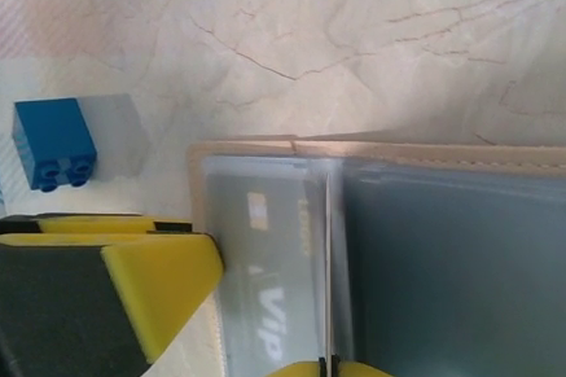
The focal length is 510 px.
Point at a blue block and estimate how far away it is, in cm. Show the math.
Position in the image: (52, 139)
Opposite edges: (39, 100), (67, 182)
Size in pixels = sqrt((67 - 39)**2 + (182 - 100)**2) = 87 px
Real size ~ 4.7 cm
Depth = focal length * real size / size in pixels = 510 * 4.7 / 87 = 27.6 cm
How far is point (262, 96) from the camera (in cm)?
15.2
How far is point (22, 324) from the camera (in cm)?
12.8
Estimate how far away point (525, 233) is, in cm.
9.2
